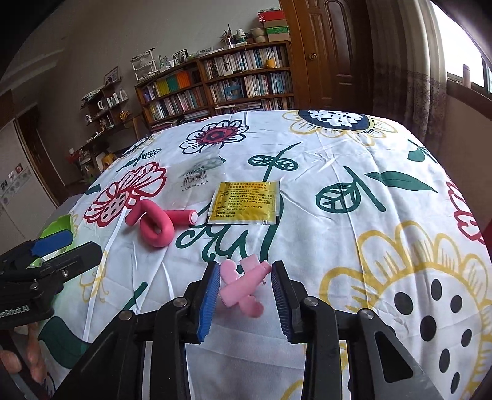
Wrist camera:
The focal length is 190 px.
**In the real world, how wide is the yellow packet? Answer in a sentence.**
That'd be about 7.1 cm.

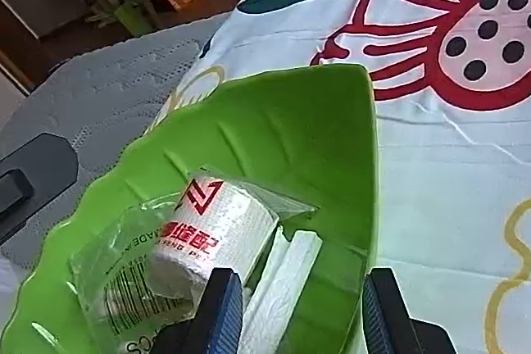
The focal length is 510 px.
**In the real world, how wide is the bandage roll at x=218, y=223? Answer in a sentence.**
That'd be about 3.5 cm.

